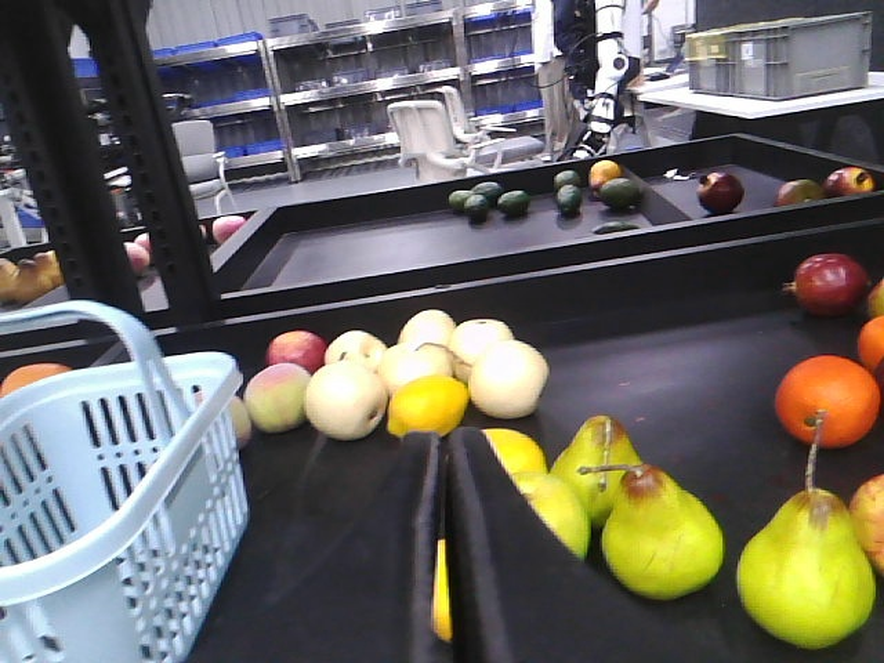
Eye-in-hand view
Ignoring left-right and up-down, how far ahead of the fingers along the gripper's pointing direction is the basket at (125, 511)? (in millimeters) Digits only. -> 220
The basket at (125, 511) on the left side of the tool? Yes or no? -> Yes.
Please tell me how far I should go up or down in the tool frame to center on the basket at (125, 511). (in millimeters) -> down: 171
